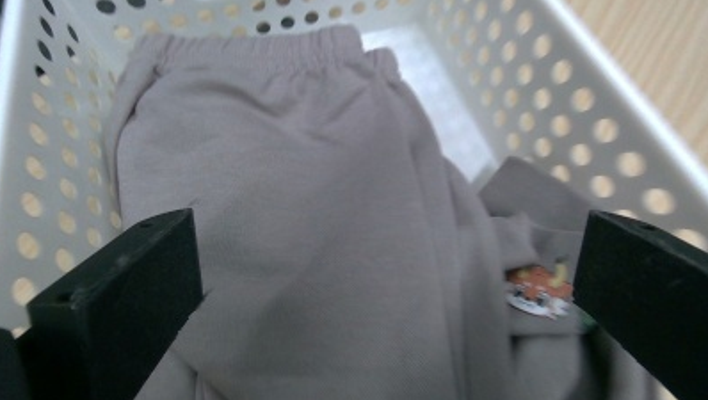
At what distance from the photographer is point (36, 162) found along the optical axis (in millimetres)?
136

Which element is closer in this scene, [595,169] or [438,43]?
[595,169]

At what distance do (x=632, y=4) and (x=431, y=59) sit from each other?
0.154 meters

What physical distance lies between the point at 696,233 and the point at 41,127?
0.227 metres

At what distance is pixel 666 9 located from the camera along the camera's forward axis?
26.5cm

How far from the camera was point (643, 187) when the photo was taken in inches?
5.11

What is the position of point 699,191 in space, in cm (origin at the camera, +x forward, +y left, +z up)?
(11.3, -10.2, 0.3)

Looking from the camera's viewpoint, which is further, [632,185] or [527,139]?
[527,139]

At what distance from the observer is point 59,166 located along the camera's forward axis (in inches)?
5.82

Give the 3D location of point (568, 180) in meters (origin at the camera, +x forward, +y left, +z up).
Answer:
(0.164, -0.091, 0.008)

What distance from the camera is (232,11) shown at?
21.6cm

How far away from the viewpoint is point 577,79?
0.472 ft

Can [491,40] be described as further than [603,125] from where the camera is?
Yes

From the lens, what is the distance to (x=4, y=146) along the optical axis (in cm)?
12.3

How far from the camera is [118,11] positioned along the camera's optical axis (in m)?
0.202

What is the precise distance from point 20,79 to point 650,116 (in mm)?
219

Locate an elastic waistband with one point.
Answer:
(258, 54)

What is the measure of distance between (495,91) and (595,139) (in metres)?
0.067
